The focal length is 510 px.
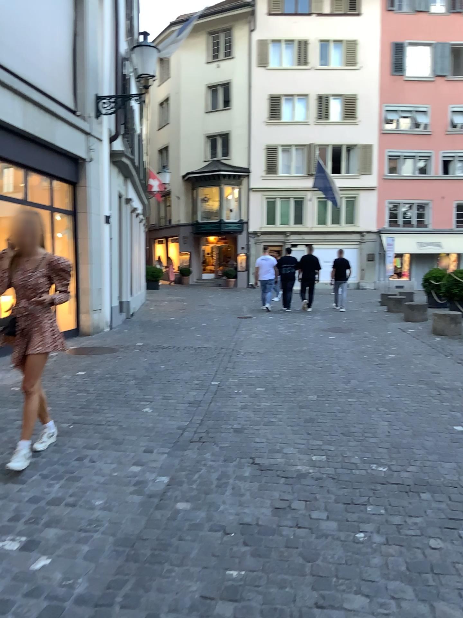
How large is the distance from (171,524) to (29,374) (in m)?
1.47

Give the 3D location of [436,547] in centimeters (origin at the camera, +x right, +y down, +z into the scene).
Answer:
(95, 113, 236)

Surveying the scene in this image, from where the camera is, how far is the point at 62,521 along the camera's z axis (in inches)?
104

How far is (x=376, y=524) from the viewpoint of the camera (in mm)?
2580

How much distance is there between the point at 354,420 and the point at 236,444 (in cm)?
110

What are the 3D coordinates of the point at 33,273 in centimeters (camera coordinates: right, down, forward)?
(-133, -20, 346)

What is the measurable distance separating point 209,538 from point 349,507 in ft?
2.61

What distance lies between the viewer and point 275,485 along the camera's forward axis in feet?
10.0

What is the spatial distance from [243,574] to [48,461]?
5.79ft

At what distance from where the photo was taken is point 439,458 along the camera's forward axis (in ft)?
11.2

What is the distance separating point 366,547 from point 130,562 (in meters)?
1.08

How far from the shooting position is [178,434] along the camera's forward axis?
13.0ft

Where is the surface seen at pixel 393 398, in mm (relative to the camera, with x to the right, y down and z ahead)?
(1529, 903, 4809)

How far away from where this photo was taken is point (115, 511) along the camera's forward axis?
9.04ft

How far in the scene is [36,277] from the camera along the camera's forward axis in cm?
346

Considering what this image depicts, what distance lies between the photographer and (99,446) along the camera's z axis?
369 cm

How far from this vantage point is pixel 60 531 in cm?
256
